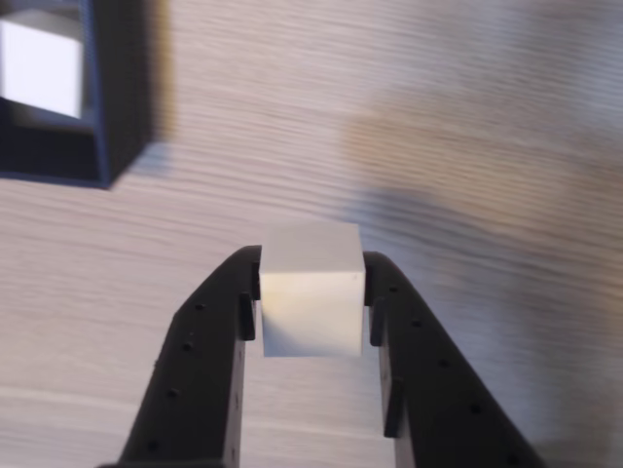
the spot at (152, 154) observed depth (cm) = 18.5
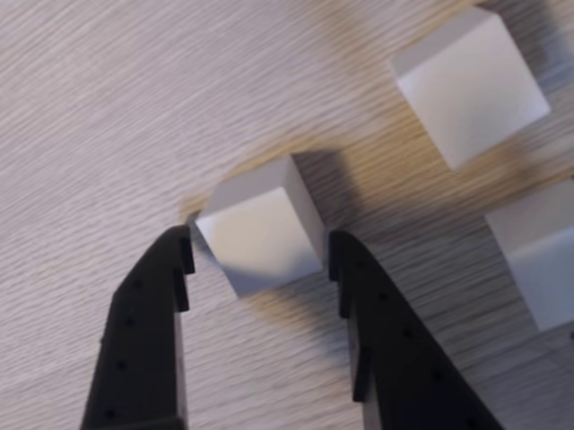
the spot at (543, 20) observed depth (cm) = 10.0
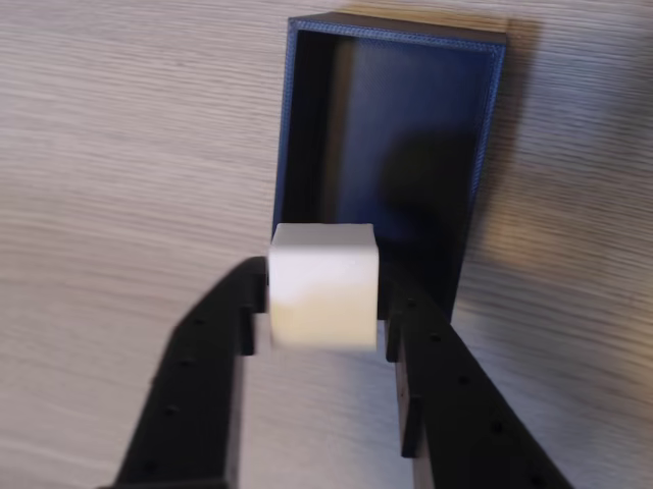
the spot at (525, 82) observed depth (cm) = 12.4
